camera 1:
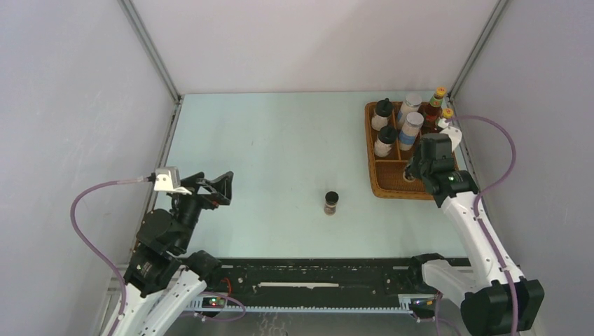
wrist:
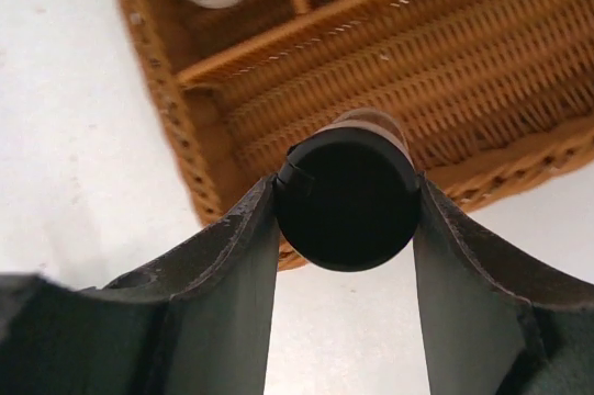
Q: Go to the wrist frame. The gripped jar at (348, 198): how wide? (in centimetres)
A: 4.0 centimeters.
